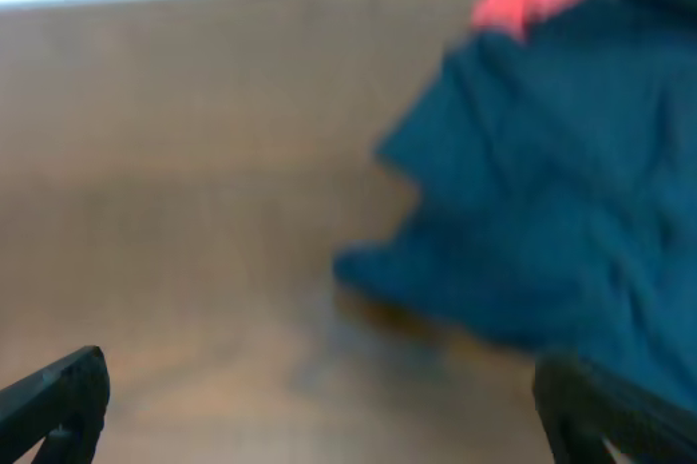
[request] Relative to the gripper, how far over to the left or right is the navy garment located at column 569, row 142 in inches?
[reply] Roughly 8.5 inches to the right for the navy garment.
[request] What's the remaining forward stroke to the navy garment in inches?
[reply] The navy garment: 11.7 inches.
